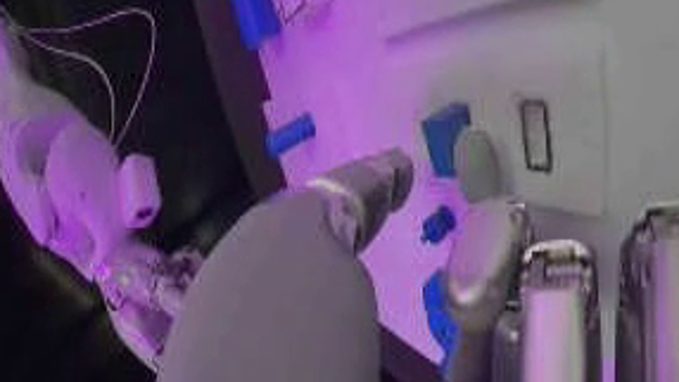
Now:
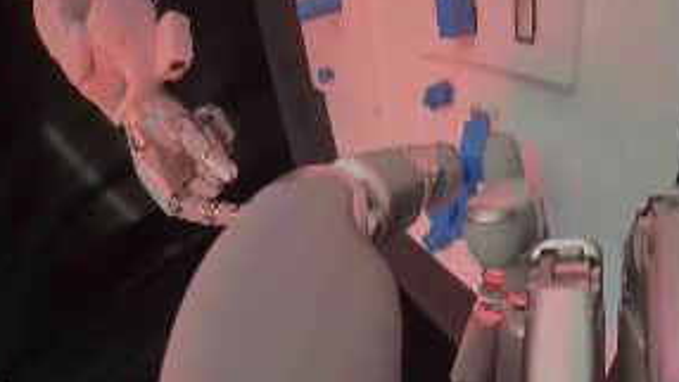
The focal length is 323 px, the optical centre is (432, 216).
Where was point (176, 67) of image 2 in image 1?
[144, 215]
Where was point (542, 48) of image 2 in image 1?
[562, 176]
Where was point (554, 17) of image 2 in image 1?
[574, 141]
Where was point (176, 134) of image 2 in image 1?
[151, 292]
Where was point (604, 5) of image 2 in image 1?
[633, 118]
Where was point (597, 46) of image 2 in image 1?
[628, 166]
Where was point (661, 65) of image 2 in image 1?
out of view
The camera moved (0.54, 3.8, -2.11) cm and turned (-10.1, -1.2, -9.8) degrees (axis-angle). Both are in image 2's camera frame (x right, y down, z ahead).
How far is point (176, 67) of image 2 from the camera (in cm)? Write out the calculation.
In image 1: (144, 215)
Lens distortion: too large to triangulate
Depth ~ 25.2 cm
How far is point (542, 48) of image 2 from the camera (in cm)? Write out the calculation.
In image 1: (562, 176)
Lens distortion: too large to triangulate
Depth ~ 13.4 cm
